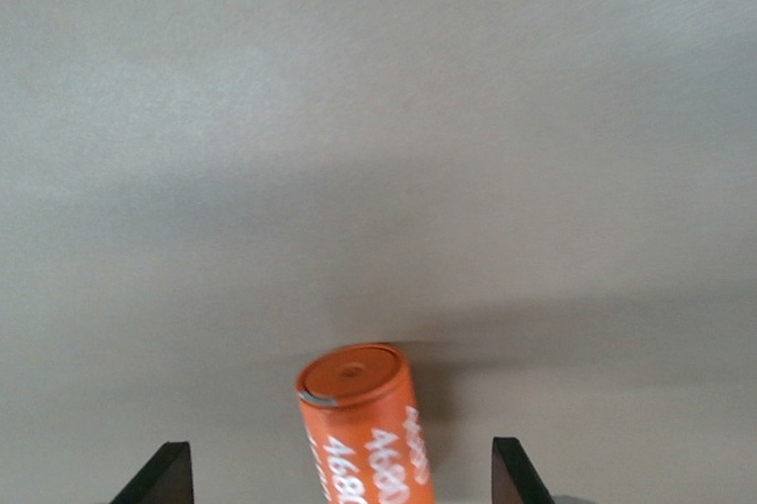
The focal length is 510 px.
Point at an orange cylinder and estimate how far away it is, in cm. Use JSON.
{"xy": [356, 397], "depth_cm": 18.8}
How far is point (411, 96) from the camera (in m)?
0.185
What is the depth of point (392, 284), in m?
0.210
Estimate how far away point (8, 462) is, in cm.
28.9
